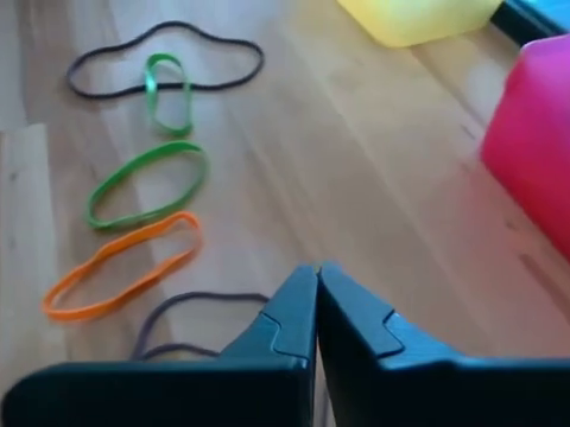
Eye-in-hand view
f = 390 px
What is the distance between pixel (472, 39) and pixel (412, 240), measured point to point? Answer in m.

0.21 meters or so.

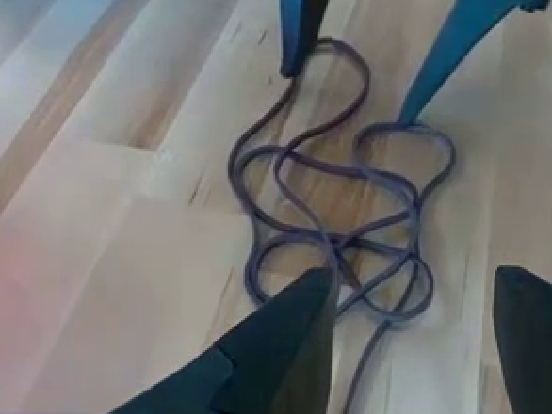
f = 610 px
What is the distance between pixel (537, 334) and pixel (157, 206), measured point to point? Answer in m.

0.18 meters or so.

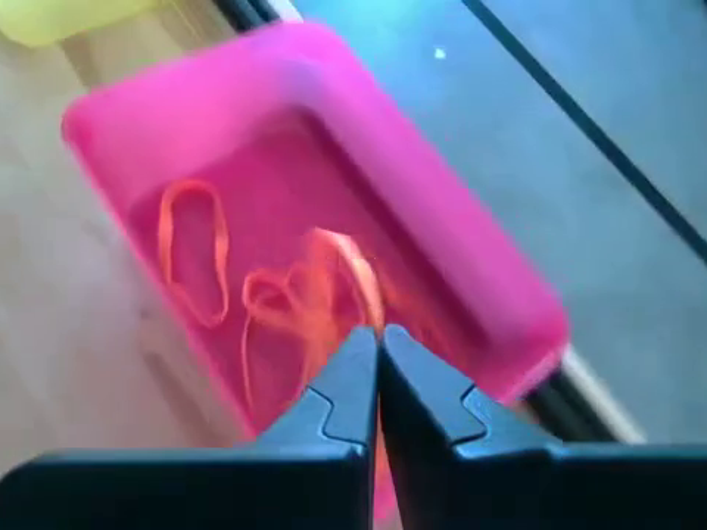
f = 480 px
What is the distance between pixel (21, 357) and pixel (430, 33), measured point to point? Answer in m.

1.65 meters or so.

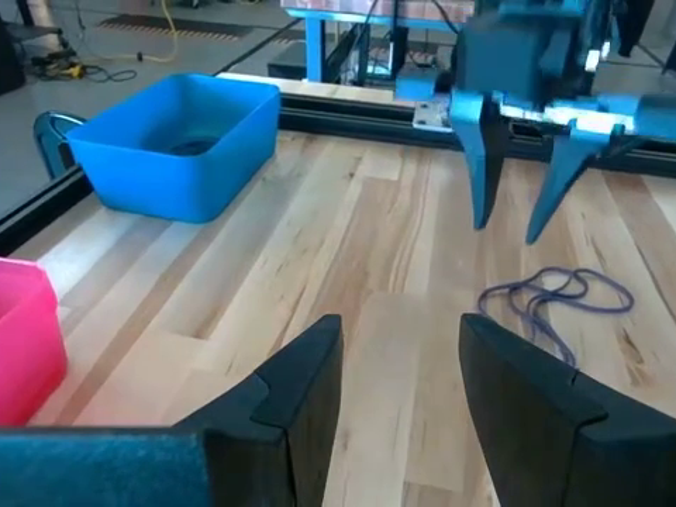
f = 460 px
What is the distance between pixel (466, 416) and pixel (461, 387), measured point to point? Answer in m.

0.02 meters or so.

